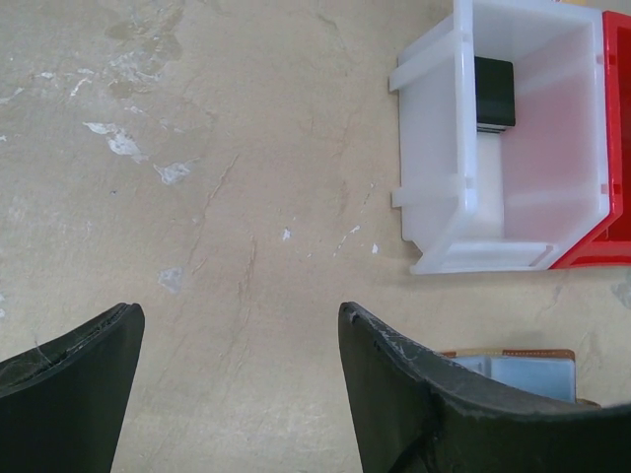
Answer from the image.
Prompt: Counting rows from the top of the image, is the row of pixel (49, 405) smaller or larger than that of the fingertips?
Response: larger

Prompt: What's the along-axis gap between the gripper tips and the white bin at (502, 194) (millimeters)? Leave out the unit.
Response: 186

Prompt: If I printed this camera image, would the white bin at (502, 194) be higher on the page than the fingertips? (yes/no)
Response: yes

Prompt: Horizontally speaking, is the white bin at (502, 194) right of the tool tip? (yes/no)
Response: yes

